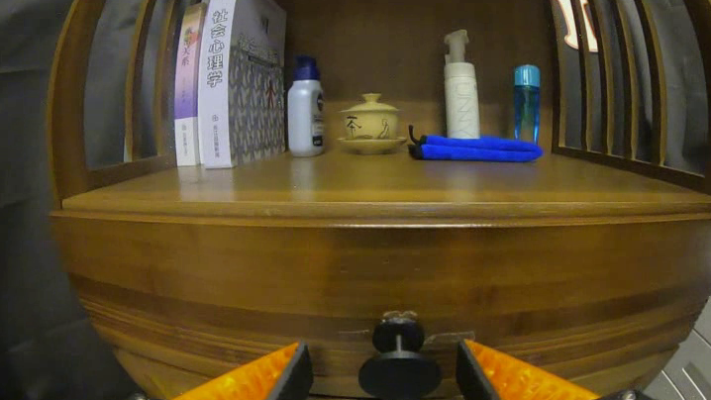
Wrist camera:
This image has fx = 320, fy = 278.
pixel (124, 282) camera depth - 6.4 in
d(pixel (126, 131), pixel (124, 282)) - 7.4 in
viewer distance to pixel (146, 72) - 10.6 in
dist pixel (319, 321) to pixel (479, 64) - 18.7 in
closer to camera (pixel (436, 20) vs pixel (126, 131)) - Pixel (126, 131)
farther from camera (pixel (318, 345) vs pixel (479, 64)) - Pixel (479, 64)
